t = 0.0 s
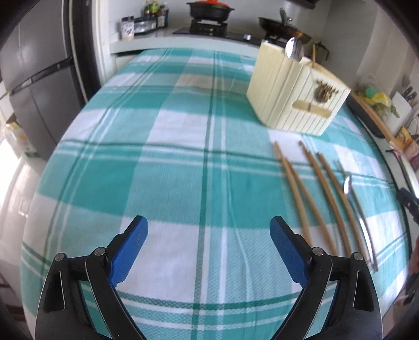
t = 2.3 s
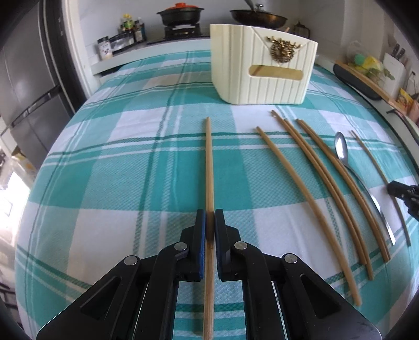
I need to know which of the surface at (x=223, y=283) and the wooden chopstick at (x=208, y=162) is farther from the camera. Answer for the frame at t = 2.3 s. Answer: the wooden chopstick at (x=208, y=162)
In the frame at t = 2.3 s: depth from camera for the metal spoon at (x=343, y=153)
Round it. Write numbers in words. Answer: fifteen centimetres
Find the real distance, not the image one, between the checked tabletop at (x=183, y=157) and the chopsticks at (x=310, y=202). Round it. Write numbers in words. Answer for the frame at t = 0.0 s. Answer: seventeen centimetres
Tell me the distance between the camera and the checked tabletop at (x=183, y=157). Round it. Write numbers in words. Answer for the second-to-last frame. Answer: nineteen centimetres
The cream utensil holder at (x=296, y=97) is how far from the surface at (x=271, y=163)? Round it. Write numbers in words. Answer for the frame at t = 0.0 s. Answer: eleven centimetres
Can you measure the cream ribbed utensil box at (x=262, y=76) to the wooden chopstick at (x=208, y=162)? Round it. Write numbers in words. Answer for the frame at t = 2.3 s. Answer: fifteen centimetres
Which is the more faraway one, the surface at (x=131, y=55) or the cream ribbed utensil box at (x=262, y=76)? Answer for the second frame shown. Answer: the surface at (x=131, y=55)
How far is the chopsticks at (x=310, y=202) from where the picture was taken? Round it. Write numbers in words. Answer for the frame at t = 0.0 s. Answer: eighteen centimetres
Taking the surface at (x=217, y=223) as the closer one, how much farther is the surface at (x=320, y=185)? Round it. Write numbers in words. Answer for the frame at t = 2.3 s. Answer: four centimetres
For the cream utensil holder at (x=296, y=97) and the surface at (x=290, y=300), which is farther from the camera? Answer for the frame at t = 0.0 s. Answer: the cream utensil holder at (x=296, y=97)
